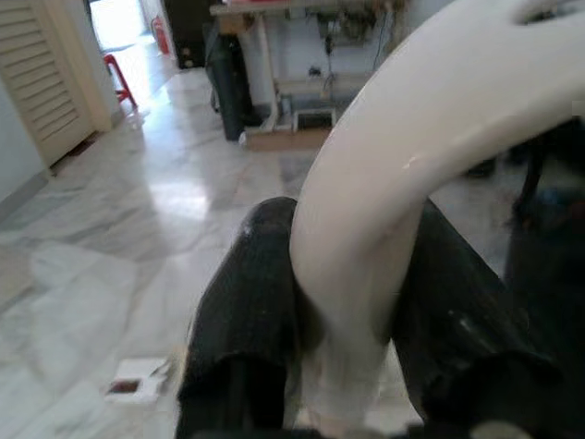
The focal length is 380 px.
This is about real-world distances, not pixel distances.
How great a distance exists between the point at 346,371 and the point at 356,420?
3.2 centimetres

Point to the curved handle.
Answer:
[402,173]

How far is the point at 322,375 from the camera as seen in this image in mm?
83

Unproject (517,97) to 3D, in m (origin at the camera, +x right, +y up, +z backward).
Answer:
(0.038, 0.021, -0.063)

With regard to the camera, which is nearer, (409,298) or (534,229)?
(409,298)

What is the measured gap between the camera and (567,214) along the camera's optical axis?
3.075ft

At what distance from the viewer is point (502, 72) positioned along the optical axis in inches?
2.56

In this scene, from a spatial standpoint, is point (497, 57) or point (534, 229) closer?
point (497, 57)

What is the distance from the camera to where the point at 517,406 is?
2.82 inches

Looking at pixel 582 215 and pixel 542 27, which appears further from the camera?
pixel 582 215

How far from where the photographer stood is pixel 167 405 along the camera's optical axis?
908 mm

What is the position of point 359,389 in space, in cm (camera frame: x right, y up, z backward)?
(1.6, -4.1, -9.0)

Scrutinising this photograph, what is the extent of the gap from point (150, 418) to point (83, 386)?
221 millimetres

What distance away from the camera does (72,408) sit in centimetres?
92.1

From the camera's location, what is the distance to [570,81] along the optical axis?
0.196ft

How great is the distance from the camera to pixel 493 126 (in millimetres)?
66

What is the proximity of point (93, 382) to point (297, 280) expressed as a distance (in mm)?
1129
